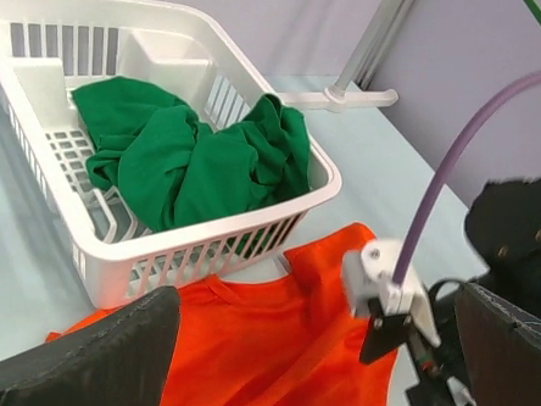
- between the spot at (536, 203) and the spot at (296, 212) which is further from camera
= spot at (296, 212)
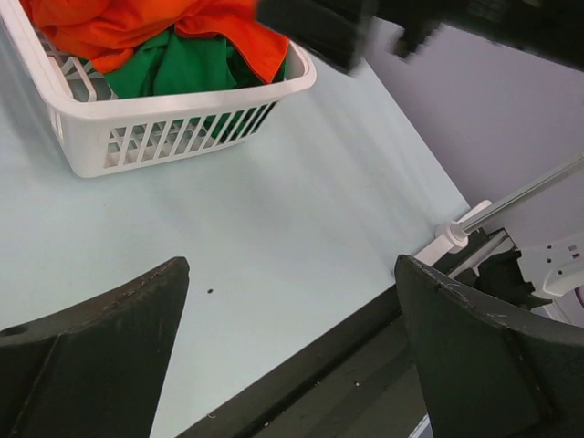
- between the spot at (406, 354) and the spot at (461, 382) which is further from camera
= spot at (406, 354)
